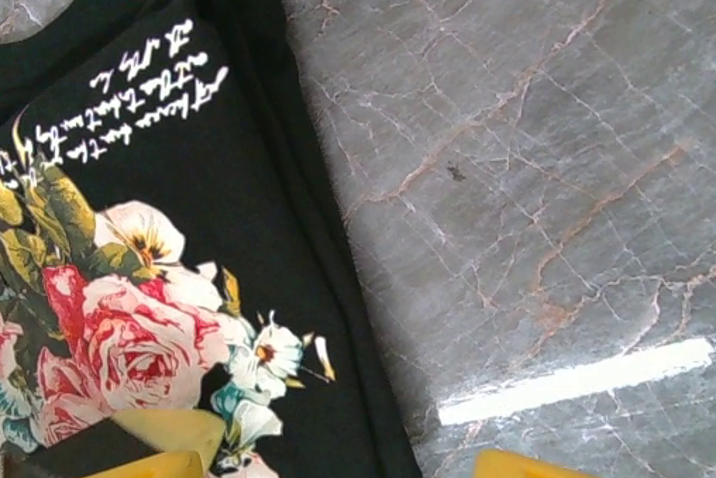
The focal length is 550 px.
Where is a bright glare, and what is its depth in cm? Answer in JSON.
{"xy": [634, 368], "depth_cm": 19.1}
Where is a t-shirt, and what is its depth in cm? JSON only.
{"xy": [112, 234], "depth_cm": 21.5}
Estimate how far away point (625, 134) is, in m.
0.173
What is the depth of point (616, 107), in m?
0.172
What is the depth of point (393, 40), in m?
0.191
